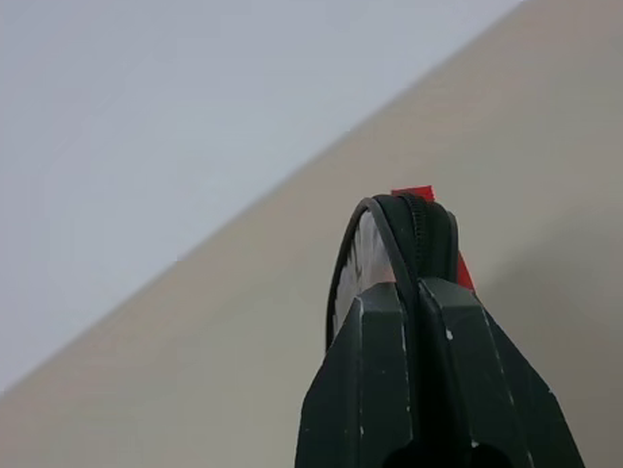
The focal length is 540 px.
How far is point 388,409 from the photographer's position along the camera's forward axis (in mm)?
62

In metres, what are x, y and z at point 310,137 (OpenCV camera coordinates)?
(-0.001, -0.110, 0.611)

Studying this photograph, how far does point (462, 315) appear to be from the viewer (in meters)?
0.075

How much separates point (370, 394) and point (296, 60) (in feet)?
1.781

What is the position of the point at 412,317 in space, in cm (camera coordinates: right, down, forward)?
(1.6, 1.3, 8.1)

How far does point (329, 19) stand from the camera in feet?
1.795

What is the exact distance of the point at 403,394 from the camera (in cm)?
6.4

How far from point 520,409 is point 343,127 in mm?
563

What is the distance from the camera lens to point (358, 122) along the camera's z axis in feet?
1.935

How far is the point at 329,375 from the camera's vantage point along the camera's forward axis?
70 mm

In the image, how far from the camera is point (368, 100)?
0.593m

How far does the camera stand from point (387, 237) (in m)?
0.106

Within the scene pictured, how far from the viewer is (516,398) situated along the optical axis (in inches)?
2.50

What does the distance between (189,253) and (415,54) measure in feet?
1.103

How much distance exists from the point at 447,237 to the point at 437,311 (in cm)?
3.5

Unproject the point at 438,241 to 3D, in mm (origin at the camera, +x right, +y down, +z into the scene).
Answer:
(26, 2, 107)
